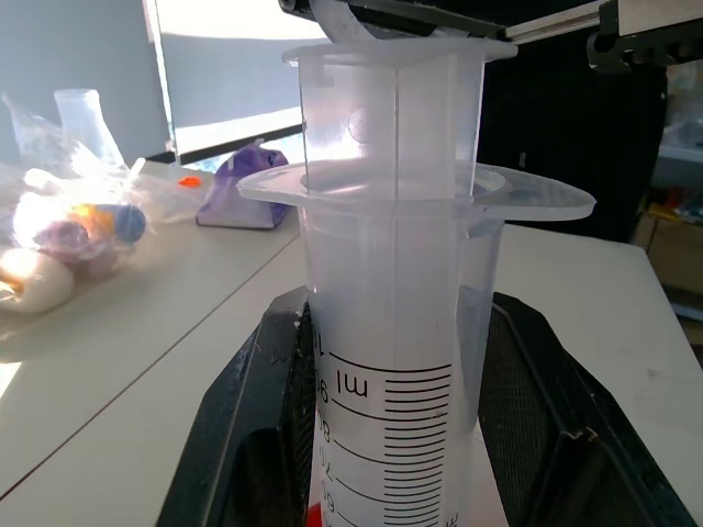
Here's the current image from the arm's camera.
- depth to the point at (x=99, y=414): 27.6cm
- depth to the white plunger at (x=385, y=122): 6.9cm
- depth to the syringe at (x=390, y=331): 7.5cm
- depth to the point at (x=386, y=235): 7.0cm
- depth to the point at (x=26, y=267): 34.1cm
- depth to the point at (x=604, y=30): 9.7cm
